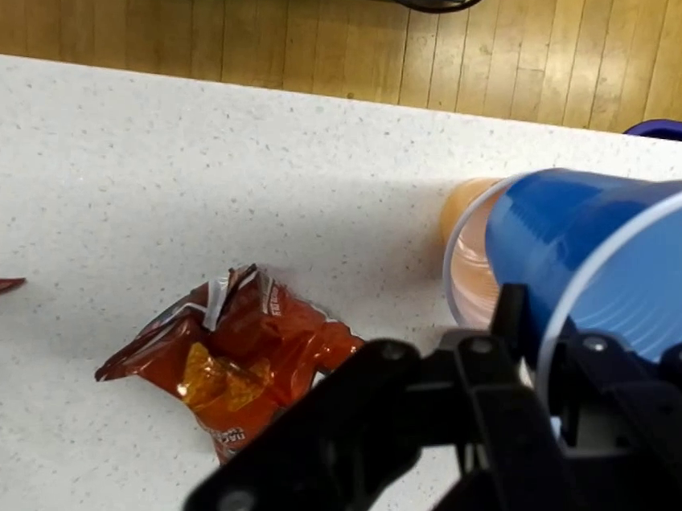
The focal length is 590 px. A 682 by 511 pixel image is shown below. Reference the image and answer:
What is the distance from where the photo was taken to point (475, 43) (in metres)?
1.158

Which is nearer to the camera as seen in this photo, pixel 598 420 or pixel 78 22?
pixel 598 420

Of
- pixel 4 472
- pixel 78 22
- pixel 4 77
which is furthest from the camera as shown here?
pixel 78 22

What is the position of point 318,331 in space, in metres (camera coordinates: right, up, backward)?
(-0.012, -0.044, -0.342)

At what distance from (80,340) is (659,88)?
1.198 metres

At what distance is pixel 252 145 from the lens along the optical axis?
1.192 ft

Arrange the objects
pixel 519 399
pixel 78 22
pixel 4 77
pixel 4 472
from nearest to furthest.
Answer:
pixel 519 399, pixel 4 77, pixel 4 472, pixel 78 22

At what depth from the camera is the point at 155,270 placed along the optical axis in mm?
382

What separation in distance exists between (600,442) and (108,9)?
1244 millimetres

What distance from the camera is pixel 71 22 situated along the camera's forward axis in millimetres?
1154

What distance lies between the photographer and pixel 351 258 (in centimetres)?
37.9

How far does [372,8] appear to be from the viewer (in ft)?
3.758

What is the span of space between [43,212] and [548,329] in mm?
329

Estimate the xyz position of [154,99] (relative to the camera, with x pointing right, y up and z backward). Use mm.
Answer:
(-106, 90, -357)

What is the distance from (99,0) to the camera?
114.5cm

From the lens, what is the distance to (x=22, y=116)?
359 mm

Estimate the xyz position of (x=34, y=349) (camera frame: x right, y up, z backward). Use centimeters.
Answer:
(-19.0, -5.9, -39.4)

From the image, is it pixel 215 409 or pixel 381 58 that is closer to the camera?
pixel 215 409

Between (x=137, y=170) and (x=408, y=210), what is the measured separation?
0.163 metres

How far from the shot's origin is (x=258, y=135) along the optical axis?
14.23 inches

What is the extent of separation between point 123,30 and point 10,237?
2.969 feet

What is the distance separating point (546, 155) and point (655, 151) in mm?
74
